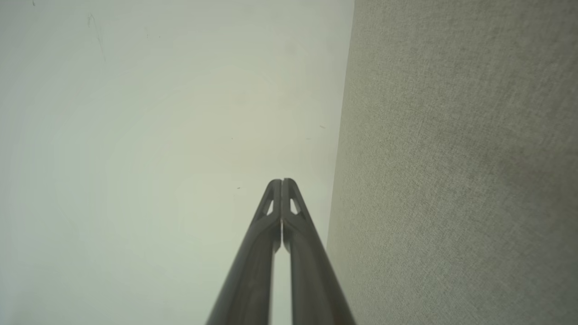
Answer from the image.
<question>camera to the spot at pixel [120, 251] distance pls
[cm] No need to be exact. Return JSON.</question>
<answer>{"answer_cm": 53}</answer>
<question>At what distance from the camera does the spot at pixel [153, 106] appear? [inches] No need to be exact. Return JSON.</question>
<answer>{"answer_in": 17}</answer>
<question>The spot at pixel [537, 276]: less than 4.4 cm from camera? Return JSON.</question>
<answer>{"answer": false}</answer>
